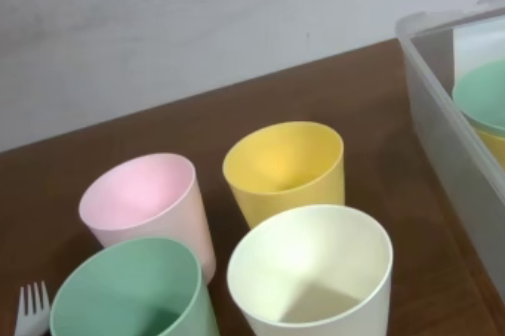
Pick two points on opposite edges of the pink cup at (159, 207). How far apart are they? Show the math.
Physical size ~ 8.0 cm
Edges: (93, 184), (206, 223)
Apparent size = sqrt((206 - 93)**2 + (223 - 184)**2) = 120 px
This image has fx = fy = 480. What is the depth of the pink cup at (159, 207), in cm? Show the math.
Depth = focal length * physical size / apparent size = 480 * 8.0 / 120 = 32.0 cm
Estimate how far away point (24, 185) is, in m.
0.53
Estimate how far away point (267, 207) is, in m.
0.28
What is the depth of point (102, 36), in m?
0.55
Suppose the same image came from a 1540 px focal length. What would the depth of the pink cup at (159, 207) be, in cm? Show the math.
Depth = focal length * physical size / apparent size = 1540 * 8.0 / 120 = 102.7 cm
